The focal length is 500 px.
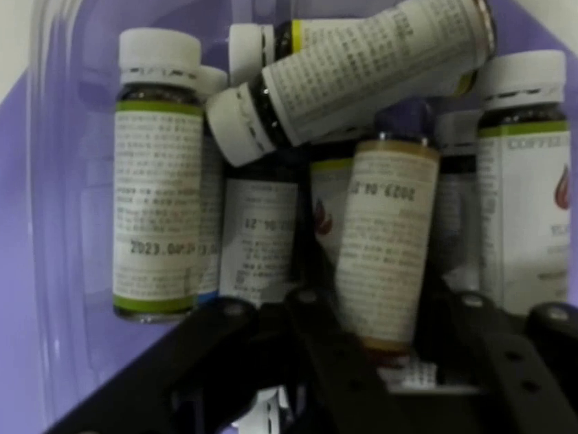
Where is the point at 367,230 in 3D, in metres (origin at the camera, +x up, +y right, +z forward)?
(-0.004, 0.021, 0.135)

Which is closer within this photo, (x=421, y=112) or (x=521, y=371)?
(x=521, y=371)

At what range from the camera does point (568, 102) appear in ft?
0.598

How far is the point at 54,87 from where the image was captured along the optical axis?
6.68 inches

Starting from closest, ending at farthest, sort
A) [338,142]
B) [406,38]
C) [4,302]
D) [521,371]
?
[521,371]
[406,38]
[338,142]
[4,302]

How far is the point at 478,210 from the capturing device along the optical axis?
0.153m

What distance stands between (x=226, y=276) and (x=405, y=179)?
0.063 metres

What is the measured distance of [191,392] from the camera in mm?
96

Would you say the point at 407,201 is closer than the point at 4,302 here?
Yes

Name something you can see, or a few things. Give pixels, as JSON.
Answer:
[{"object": "clear plastic bowl", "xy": [54, 261]}]

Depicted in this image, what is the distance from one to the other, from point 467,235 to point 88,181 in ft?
0.415

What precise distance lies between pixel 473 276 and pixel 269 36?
0.309ft

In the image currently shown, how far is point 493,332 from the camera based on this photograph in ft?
0.358

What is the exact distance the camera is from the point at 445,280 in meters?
0.157

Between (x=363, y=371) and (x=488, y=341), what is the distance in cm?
2.9

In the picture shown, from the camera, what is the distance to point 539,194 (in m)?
0.143

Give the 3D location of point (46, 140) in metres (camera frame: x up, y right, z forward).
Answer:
(0.026, -0.084, 0.172)

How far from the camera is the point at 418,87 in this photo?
5.28 inches
